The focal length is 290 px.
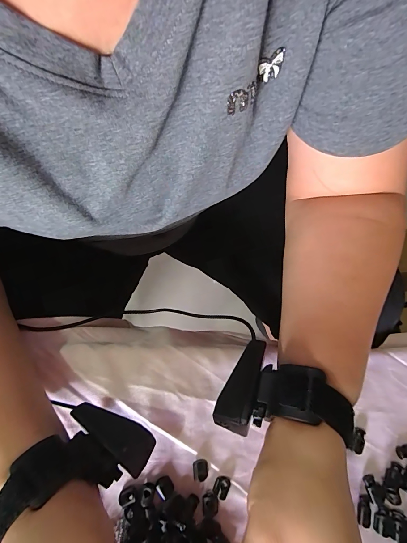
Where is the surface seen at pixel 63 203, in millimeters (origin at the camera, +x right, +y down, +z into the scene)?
(-99, -49, 209)

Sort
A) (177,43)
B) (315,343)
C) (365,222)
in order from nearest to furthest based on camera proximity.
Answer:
1. (177,43)
2. (315,343)
3. (365,222)

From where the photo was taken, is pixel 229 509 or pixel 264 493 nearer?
pixel 264 493

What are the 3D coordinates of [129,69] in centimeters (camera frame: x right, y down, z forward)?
(-4.3, -11.7, 17.1)

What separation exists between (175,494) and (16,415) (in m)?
0.148

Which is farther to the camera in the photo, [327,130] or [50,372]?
[50,372]

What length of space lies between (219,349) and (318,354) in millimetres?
114

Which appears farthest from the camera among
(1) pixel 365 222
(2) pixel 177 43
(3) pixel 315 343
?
(1) pixel 365 222

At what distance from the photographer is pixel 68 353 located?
11.33 inches

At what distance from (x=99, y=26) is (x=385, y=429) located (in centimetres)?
37.3

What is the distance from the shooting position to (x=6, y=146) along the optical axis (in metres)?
0.169

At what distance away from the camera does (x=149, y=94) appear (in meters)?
0.175

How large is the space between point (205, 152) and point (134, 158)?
0.164 ft

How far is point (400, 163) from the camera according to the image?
0.243 metres

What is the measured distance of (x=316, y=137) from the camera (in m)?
0.225

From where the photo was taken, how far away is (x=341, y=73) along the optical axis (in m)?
0.180

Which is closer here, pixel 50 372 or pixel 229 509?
pixel 229 509

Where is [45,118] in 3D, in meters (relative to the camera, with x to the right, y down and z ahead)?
(-0.092, -0.089, 0.171)

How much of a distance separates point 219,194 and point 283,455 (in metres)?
0.201

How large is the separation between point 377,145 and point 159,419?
0.288m

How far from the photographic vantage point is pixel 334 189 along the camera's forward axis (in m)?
0.253

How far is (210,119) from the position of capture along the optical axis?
0.188m

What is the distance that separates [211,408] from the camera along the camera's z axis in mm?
277
